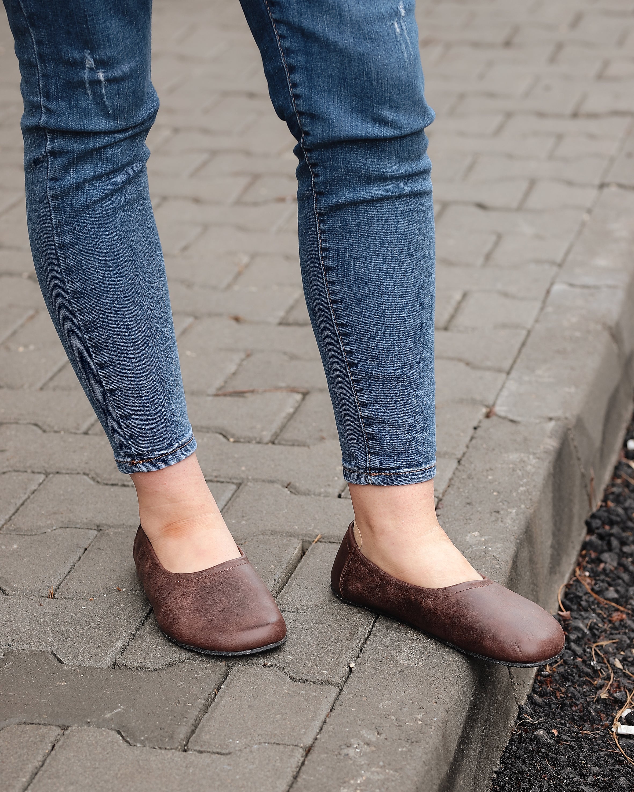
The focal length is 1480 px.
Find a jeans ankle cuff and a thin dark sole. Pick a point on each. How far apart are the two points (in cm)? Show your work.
Jeans ankle cuff: at (391, 476), depth ≈ 145.7 cm
Thin dark sole: at (452, 645), depth ≈ 146.6 cm
Gap across the image ≈ 17.8 cm
Depth gap = 146.6 - 145.7 = 0.9 cm
Straight-line distance = sqrt(gap across the image^2 + depth gap^2) = sqrt(17.8^2 + 0.9^2) = 17.8 cm
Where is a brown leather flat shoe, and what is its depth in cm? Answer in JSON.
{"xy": [452, 611], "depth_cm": 145.3}
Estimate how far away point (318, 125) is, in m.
1.35
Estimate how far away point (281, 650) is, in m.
1.48
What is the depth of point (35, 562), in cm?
164.6
